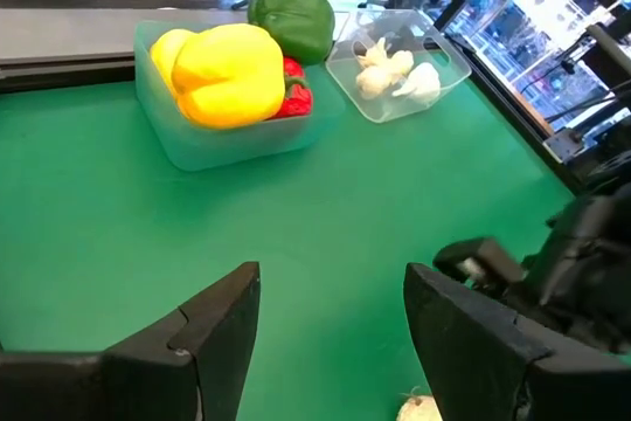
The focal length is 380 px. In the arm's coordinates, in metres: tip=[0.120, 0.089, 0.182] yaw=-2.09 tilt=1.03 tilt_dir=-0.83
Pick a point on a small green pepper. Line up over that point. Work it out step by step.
Small green pepper: pixel (297, 21)
Where the gripper would land: (170, 390)
Offset right in the picture ≈ 0.039 m
Offset up in the picture ≈ 0.303 m
Picture right, in the arm's axes = (cos(yaw), sin(yaw)) = (cos(-2.09), sin(-2.09)) = (-0.496, -0.868)
Picture up, in the arm's axes = (-sin(yaw), cos(yaw)) = (0.868, -0.496)
Move = offset right × picture right + offset up × picture up = 0.039 × (-0.496, -0.868) + 0.303 × (0.868, -0.496) = (0.244, -0.184) m
Target = tip + move = (0.120, 0.089) + (0.244, -0.184) = (0.364, -0.095) m
Length of the move = √(0.244² + (-0.184)²) = 0.306 m
Already lined up (within 0.02 m)? 0.306 ≥ 0.02, so no
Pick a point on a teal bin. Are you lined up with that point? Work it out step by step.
Teal bin: pixel (201, 147)
Where the gripper would land: (170, 390)
Offset right in the picture ≈ -0.015 m (measured in the arm's xy plane; from this camera angle, the point appears right of the landing spot)
Offset up in the picture ≈ 0.183 m
Picture right, in the arm's axes = (cos(yaw), sin(yaw)) = (cos(-2.09), sin(-2.09)) = (-0.496, -0.868)
Picture up, in the arm's axes = (-sin(yaw), cos(yaw)) = (0.868, -0.496)
Move = offset right × picture right + offset up × picture up = -0.015 × (-0.496, -0.868) + 0.183 × (0.868, -0.496) = (0.166, -0.078) m
Target = tip + move = (0.120, 0.089) + (0.166, -0.078) = (0.286, 0.011) m
Length of the move = √(0.166² + (-0.078)²) = 0.183 m
Lined up (within 0.02 m)? 0.183 ≥ 0.02, so no
